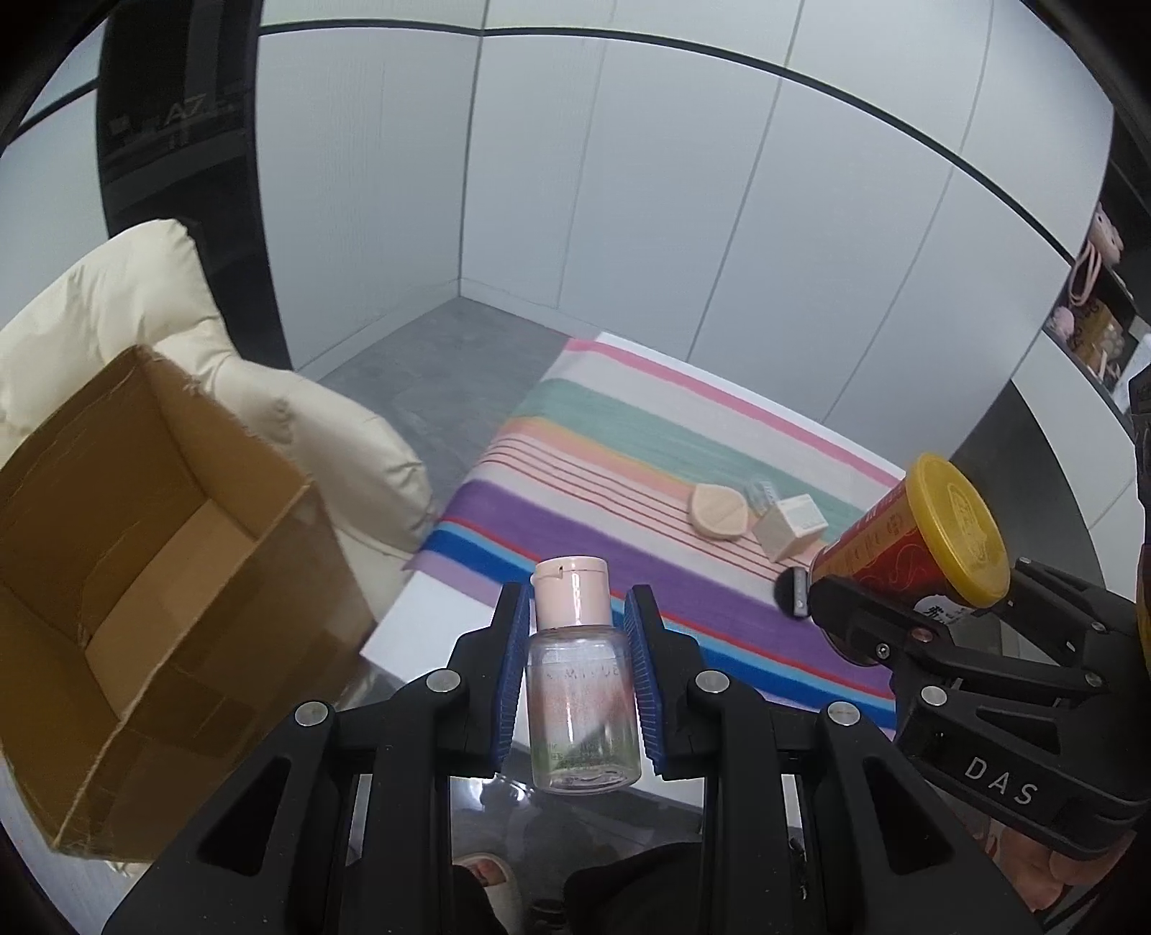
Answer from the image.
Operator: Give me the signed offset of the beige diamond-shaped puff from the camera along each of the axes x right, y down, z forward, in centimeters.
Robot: (14.6, 2.5, 42.8)
